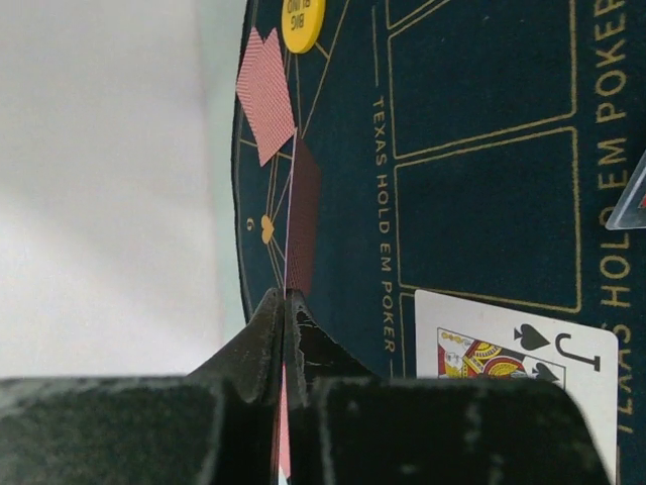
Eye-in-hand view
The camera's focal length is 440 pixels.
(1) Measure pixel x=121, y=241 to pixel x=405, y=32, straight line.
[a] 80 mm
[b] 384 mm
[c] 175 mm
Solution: b
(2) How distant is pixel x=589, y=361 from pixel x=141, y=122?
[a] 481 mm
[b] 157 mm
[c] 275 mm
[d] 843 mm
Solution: a
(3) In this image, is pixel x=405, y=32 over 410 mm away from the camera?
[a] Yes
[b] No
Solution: b
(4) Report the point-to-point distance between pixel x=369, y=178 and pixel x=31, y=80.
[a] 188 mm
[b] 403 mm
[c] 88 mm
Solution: b
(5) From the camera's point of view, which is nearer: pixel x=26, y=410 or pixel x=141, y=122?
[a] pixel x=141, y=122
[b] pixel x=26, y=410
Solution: b
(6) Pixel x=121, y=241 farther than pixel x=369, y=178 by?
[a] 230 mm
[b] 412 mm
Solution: a
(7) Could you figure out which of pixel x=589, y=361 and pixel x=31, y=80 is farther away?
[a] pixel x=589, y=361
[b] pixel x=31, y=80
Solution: b
